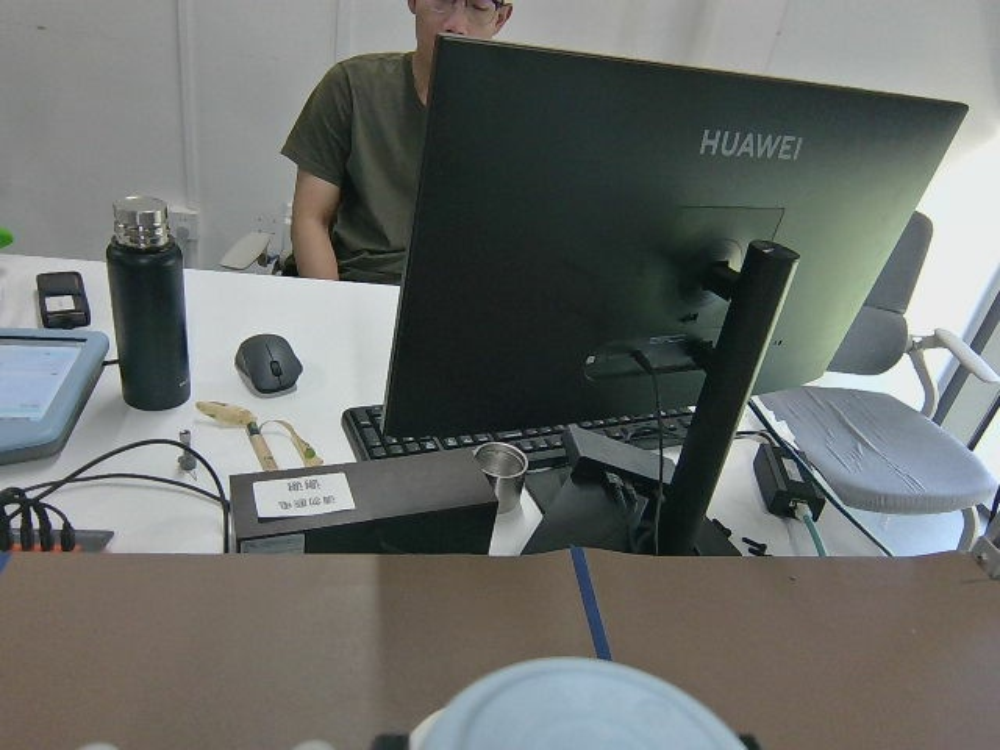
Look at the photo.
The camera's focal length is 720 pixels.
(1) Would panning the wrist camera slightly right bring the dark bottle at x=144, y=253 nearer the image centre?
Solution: no
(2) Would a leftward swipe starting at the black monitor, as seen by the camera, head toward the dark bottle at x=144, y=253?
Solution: yes
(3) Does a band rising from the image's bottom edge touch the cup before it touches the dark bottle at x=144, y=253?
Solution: yes
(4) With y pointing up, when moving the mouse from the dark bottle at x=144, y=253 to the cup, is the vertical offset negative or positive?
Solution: negative
